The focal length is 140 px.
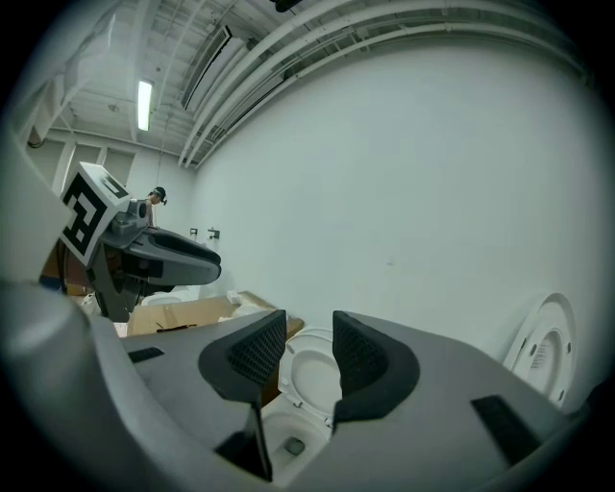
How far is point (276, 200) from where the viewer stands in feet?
3.173

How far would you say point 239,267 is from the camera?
1211 millimetres

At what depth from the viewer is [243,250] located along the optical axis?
1.183 m

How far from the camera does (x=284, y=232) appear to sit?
89.7 centimetres

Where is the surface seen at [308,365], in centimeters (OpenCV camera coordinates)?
(0.3, 47.4, 46.1)

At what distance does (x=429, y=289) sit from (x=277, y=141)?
1362 mm

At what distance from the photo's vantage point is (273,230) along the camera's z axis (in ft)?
3.158

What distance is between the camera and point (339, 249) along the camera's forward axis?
67.7 cm

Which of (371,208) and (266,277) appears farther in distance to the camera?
(266,277)

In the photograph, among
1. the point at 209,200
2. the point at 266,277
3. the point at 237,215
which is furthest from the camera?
the point at 209,200

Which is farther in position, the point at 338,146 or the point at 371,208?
the point at 338,146

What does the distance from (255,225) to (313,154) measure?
2.207ft

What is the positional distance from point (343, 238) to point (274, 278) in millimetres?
533

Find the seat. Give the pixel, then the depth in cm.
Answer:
[311,371], 45.0 cm

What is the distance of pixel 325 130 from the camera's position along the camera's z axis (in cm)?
76.4

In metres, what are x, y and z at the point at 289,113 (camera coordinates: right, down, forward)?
(-0.156, -1.086, 0.983)

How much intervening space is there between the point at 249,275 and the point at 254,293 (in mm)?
152

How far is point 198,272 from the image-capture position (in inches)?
4.99
